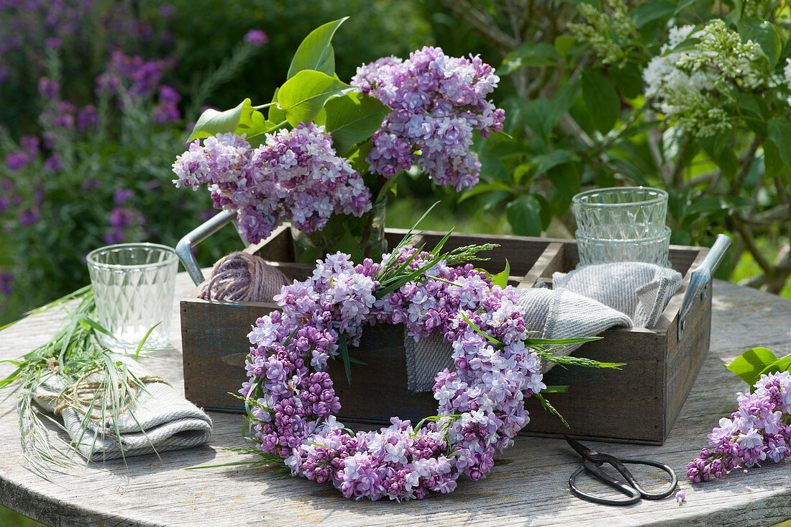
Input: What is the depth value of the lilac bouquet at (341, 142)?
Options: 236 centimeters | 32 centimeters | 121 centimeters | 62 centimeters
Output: 121 centimeters
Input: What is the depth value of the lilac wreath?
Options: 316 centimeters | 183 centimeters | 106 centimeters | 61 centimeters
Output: 106 centimeters
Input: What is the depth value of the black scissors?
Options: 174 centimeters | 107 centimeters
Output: 107 centimeters
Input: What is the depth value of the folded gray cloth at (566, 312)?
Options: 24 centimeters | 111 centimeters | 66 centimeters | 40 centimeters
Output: 111 centimeters
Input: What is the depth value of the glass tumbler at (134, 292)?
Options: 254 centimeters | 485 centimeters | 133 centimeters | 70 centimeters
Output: 133 centimeters
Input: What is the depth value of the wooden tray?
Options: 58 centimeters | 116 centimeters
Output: 116 centimeters
